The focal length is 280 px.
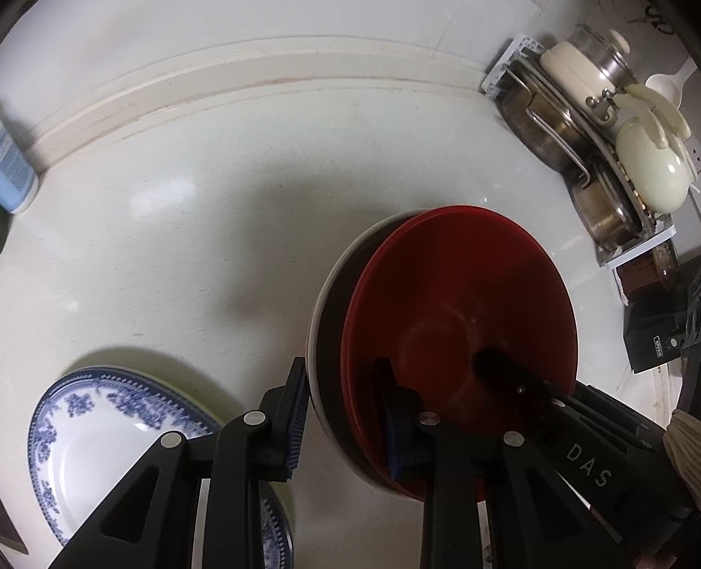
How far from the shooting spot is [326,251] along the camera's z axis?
21.2cm

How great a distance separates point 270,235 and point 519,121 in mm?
447

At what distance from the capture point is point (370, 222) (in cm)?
23.1

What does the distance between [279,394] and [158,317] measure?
0.437ft

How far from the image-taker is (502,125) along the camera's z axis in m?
0.38

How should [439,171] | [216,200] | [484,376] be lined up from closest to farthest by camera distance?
[484,376] → [216,200] → [439,171]

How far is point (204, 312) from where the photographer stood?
0.17 metres

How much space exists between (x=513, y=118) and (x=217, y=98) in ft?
1.49

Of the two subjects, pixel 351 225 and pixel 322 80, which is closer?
pixel 351 225

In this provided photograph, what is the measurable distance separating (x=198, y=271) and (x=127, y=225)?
0.283 feet

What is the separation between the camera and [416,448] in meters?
0.07

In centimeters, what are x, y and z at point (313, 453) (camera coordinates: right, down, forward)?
(-2.4, 11.1, 16.1)

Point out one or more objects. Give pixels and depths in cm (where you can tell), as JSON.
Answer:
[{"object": "cream lidded pot", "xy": [653, 175]}, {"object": "red bowl", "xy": [460, 304], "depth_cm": 15.8}, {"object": "blue-and-white plate", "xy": [101, 432]}, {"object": "black box", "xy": [657, 331]}, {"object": "blue-label bottle", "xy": [2, 166]}]

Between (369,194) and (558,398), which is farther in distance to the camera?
(369,194)

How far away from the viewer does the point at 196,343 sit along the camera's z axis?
0.543 ft

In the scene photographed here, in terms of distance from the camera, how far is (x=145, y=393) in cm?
12.4

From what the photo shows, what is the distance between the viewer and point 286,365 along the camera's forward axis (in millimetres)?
177

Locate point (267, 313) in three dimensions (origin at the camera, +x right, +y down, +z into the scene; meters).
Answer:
(-0.056, 0.020, 0.185)
